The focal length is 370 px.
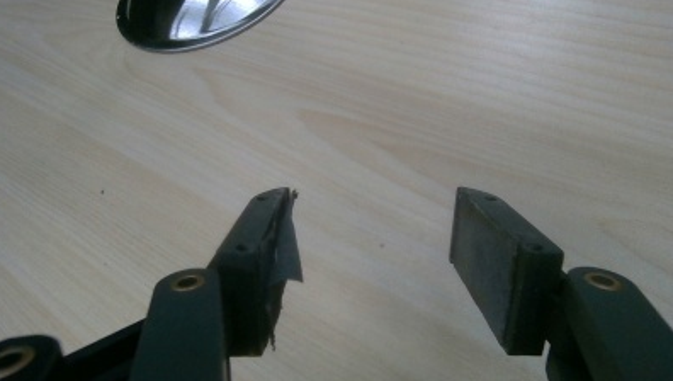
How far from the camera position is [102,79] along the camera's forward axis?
0.826 ft

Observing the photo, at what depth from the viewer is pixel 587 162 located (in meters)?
0.159

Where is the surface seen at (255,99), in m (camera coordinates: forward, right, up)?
(0.215, -0.047, 0.053)

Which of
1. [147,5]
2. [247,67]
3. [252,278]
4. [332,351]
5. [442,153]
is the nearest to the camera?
[252,278]

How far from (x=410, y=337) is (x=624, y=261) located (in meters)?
0.087

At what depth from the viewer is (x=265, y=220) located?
0.280 feet

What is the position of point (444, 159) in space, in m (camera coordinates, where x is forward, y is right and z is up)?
(0.174, 0.051, 0.015)

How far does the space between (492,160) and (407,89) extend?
0.059m

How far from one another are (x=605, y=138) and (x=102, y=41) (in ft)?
1.062

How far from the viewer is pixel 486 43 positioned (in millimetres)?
200

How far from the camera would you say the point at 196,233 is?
0.182m

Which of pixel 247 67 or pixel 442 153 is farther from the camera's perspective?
pixel 247 67

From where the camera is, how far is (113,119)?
231 millimetres

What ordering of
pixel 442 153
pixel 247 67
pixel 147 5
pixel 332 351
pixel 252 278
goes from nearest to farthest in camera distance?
pixel 252 278, pixel 332 351, pixel 442 153, pixel 247 67, pixel 147 5

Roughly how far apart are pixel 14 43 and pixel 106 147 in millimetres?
166

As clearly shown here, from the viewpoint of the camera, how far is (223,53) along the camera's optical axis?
238 millimetres

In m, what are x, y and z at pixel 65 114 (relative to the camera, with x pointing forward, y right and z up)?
(0.242, -0.178, 0.050)

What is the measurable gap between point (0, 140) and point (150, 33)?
12.0 centimetres

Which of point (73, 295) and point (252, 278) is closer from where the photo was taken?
point (252, 278)

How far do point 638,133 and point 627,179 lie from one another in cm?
2.5

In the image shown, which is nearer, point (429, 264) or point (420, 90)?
point (429, 264)

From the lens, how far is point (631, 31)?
185 millimetres

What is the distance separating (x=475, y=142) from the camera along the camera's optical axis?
175 mm
